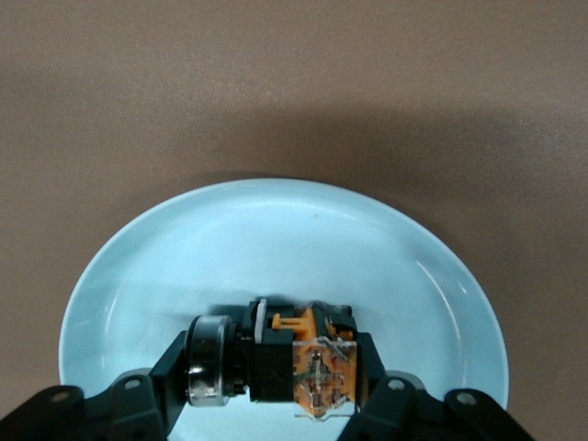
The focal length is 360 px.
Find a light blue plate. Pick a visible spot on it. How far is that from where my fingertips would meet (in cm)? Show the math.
Where the fingertips would meet: at (274, 359), depth: about 16.4 cm
Light blue plate: at (237, 243), depth: about 14.8 cm
Forward = object depth - fingertip depth = 14.8 - 16.4 = -1.6 cm
Right of the fingertips: about -1.4 cm
Down from the fingertips: about -5.5 cm
Distance = sqrt(forward^2 + right^2 + down^2) = sqrt((-1.6)^2 + (-1.4)^2 + (-5.5)^2) = 5.9 cm
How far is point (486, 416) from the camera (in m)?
0.096
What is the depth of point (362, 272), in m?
0.147
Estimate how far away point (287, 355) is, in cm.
13.1
